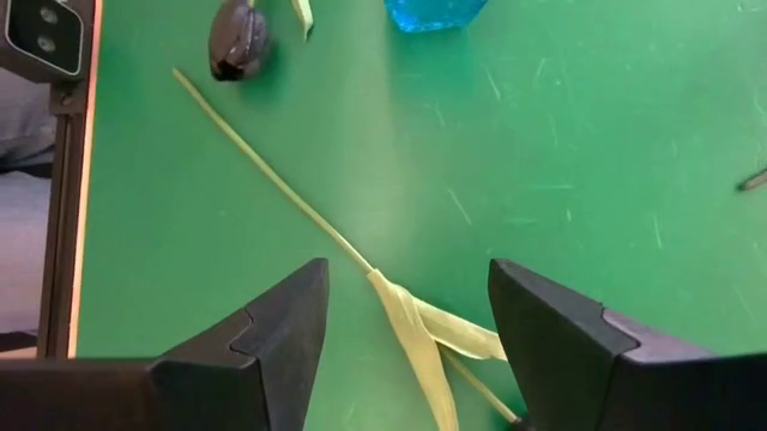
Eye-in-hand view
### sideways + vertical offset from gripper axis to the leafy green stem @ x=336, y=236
left 0.038m, then down 0.037m

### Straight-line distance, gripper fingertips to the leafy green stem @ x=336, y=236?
0.123m

